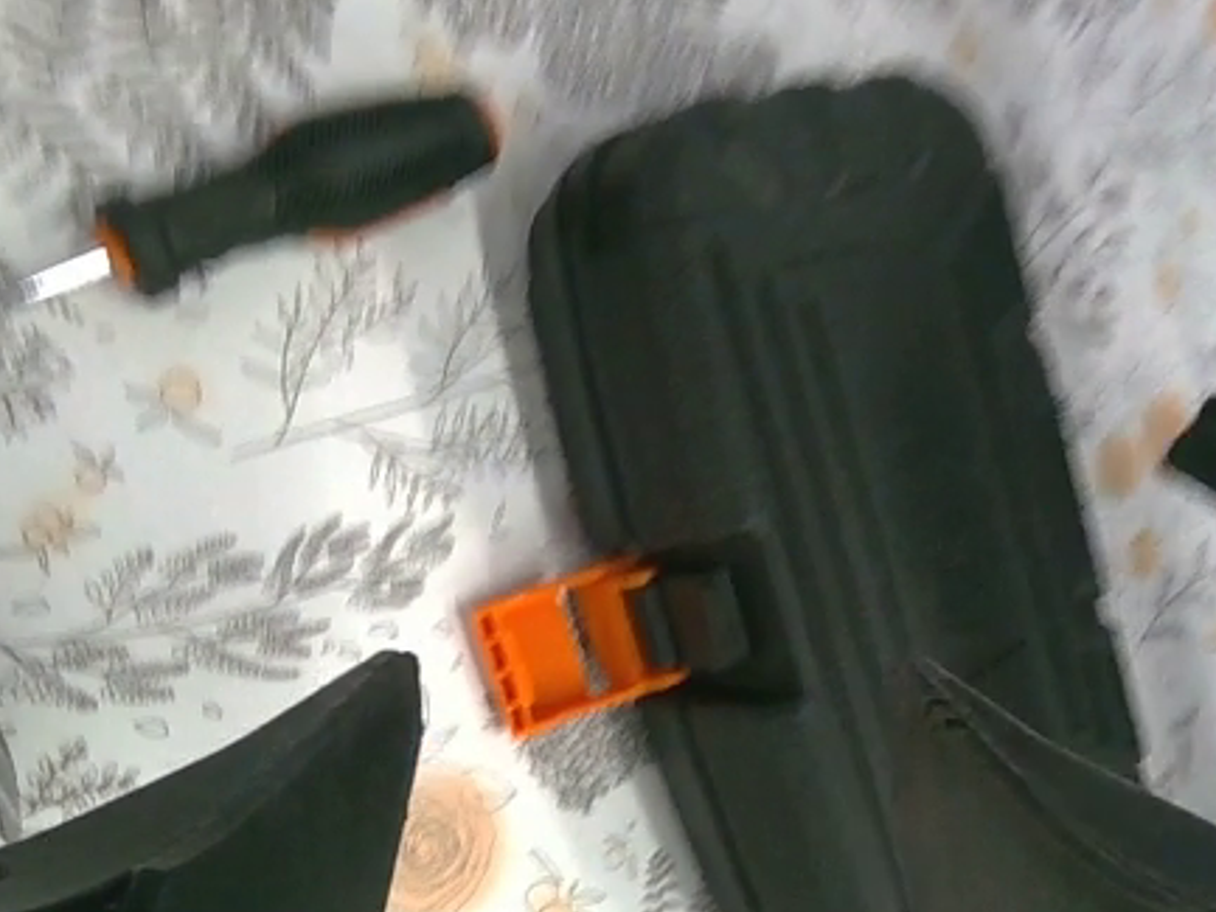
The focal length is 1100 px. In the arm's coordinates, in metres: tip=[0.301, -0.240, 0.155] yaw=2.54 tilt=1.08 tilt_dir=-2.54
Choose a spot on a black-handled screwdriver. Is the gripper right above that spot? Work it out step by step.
Black-handled screwdriver: pixel (346, 169)
Going straight down, the gripper lands at: (328, 660)
Gap right in the image ≈ -0.009 m
Gap up in the image ≈ 0.110 m
Image right, in the arm's axes = (cos(yaw), sin(yaw)) = (cos(2.54), sin(2.54)) = (-0.824, 0.566)
Image up, in the arm's axes = (-sin(yaw), cos(yaw)) = (-0.566, -0.824)
Move = gap right × image right + gap up × image up = -0.009 × (-0.824, 0.566) + 0.110 × (-0.566, -0.824) = (-0.055, -0.096) m
Target = tip + move = (0.301, -0.240) + (-0.055, -0.096) = (0.246, -0.336) m
Distance to move = √((-0.055)² + (-0.096)²) = 0.111 m
Lined up (within 0.02 m)? 0.111 ≥ 0.02, so no
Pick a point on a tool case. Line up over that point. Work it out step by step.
Tool case: pixel (801, 402)
Going straight down, the gripper lands at: (328, 660)
Gap right in the image ≈ 0.093 m
Gap up in the image ≈ 0.064 m
Image right, in the arm's axes = (cos(yaw), sin(yaw)) = (cos(2.54), sin(2.54)) = (-0.824, 0.566)
Image up, in the arm's axes = (-sin(yaw), cos(yaw)) = (-0.566, -0.824)
Move = gap right × image right + gap up × image up = 0.093 × (-0.824, 0.566) + 0.064 × (-0.566, -0.824) = (-0.113, 0.000) m
Target = tip + move = (0.301, -0.240) + (-0.113, 0.000) = (0.188, -0.240) m
Distance to move = √((-0.113)² + 0.000²) = 0.113 m
Already lined up (within 0.02 m)? 0.113 ≥ 0.02, so no
